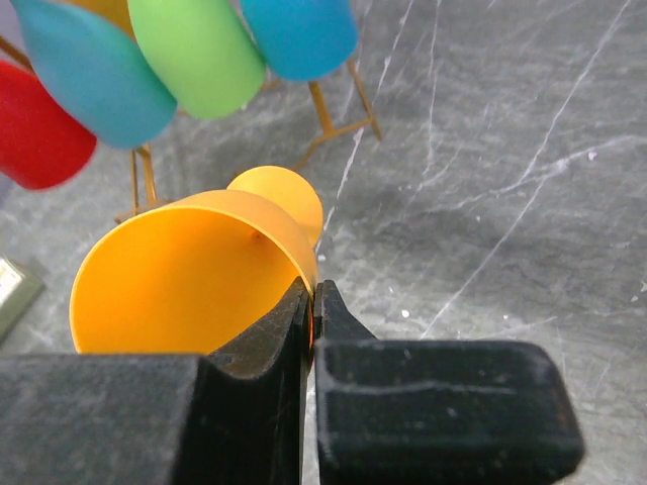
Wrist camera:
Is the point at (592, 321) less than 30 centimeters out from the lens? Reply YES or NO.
NO
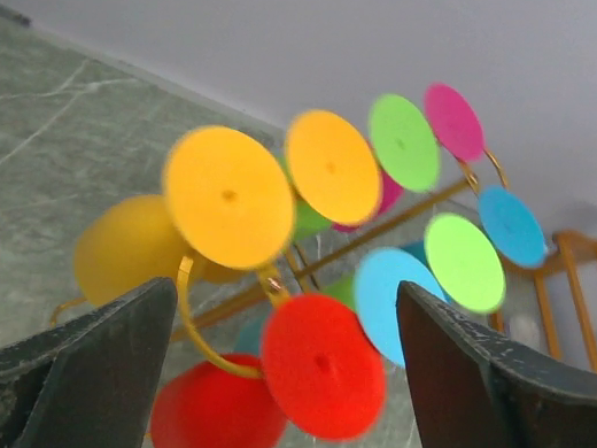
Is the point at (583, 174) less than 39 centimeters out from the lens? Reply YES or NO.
NO
